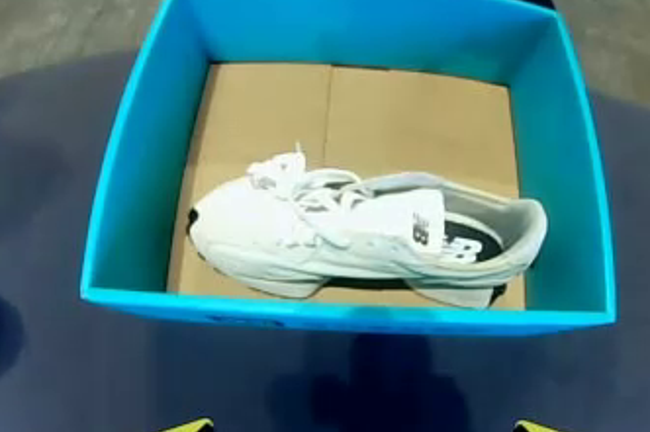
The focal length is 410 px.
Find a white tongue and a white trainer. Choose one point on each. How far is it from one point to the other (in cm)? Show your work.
White tongue: pixel (410, 214), depth ~ 29.2 cm
White trainer: pixel (288, 229), depth ~ 29.9 cm
Offset in the image plane ~ 8.9 cm
Depth offset = 29.9 - 29.2 = 0.7 cm
Distance = sqrt(offset in the image plane**2 + depth offset**2) = sqrt(8.9**2 + 0.7**2) = 8.9 cm
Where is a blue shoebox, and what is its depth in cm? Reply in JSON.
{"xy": [331, 18], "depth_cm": 34.6}
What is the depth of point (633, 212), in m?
0.437
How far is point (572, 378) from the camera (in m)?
0.391
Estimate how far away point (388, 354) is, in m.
0.378
